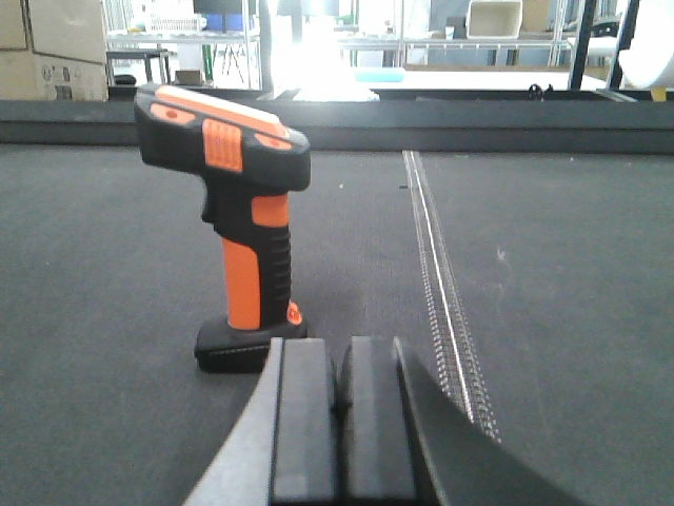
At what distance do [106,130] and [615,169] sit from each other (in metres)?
0.85

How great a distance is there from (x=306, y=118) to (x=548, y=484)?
872 mm

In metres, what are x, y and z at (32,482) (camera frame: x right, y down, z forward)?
(-0.157, 0.129, 0.273)

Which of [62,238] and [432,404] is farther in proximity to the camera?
[62,238]

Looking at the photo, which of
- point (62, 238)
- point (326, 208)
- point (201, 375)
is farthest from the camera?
point (326, 208)

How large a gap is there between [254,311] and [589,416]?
21.8cm

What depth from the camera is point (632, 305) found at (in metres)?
0.43

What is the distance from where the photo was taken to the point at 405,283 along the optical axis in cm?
47.1

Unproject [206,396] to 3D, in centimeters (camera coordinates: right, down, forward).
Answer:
(-8.1, 10.3, 33.4)

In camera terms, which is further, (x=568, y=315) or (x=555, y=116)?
(x=555, y=116)

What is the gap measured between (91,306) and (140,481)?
20.3 centimetres

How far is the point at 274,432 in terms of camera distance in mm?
84

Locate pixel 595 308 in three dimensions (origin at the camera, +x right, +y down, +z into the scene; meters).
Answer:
(0.214, 0.060, 0.430)

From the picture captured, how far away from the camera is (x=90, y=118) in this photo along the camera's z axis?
93.2 cm

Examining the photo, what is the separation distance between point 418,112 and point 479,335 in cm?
56.8

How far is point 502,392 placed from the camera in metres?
0.34

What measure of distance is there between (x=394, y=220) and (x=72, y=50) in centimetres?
80.8

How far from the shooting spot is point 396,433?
82 millimetres

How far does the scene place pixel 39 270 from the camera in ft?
1.63

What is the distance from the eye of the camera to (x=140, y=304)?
0.44 m

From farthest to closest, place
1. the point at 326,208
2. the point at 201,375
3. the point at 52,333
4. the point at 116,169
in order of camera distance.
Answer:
the point at 116,169, the point at 326,208, the point at 52,333, the point at 201,375

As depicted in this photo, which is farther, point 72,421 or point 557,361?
point 557,361

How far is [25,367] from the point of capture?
361 millimetres
